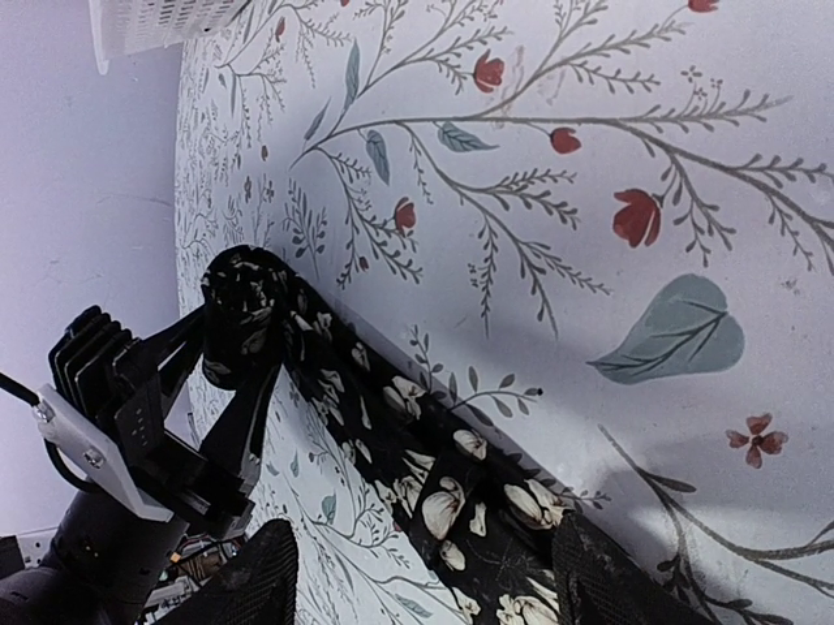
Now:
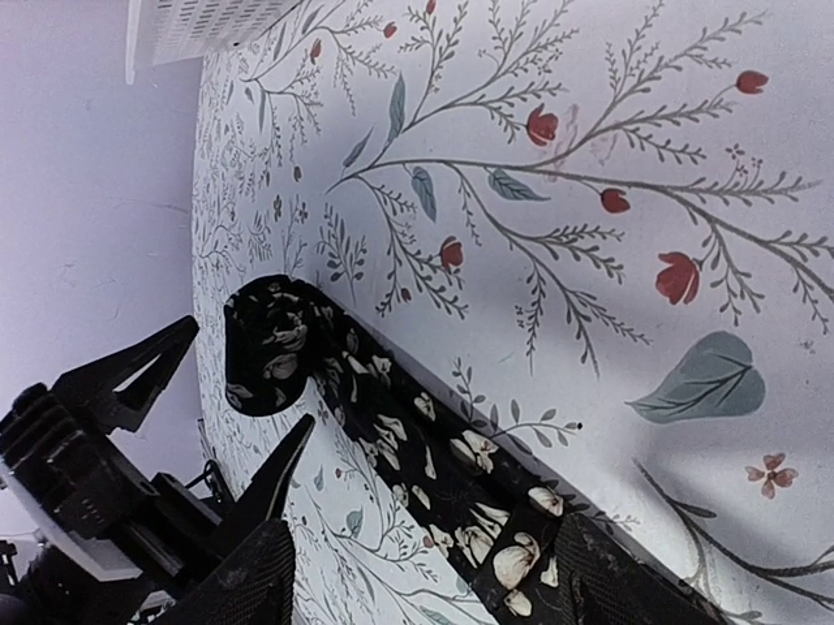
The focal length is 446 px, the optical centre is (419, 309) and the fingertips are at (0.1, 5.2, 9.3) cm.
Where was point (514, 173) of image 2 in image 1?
[462, 125]
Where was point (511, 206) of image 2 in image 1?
[460, 159]
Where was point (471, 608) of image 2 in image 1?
[443, 595]
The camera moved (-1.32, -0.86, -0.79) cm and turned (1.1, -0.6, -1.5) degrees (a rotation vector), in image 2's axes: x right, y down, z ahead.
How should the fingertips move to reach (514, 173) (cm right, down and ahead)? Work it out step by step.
In image 1: (462, 125)
Lens distortion: small
With the camera's turn undone = (462, 125) rotated by (-1.1, 0.6, 1.5) degrees = (471, 136)
Parallax in x = 471 - 514 = -43 px
Pixels from centre = 471 - 419 = 52 px
Depth = (focal length * move right - pixels from centre * move ahead) / parallax = (446 * (-1.32) - 52 * (-0.79)) / (-43) = (-588.72 - (-41.08)) / (-43) = -547.64 / (-43) = 12.7 cm
Right of the camera ≈ 2.8 cm
Down from the camera ≈ -4.1 cm
Offset = (right, down, depth) - fingertips = (2.8, -4.1, 12.7) - (0.1, 5.2, 9.3) = (2.7, -9.3, 3.4) cm
Would closing now pinch that exact spot? no
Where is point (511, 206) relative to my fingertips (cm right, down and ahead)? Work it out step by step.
In image 1: (460, 159)
Lens distortion: small
With the camera's turn undone = (460, 159) rotated by (-1.1, 0.6, 1.5) degrees = (468, 169)
Parallax in x = 468 - 511 = -43 px
Pixels from centre = 468 - 419 = 49 px
Depth = (focal length * move right - pixels from centre * move ahead) / parallax = (446 * (-1.32) - 49 * (-0.79)) / (-43) = (-588.72 - (-38.71)) / (-43) = -550.01 / (-43) = 12.8 cm
Right of the camera ≈ 2.7 cm
Down from the camera ≈ -3.1 cm
Offset = (right, down, depth) - fingertips = (2.7, -3.1, 12.8) - (0.1, 5.2, 9.3) = (2.6, -8.3, 3.5) cm
Would closing now pinch that exact spot? no
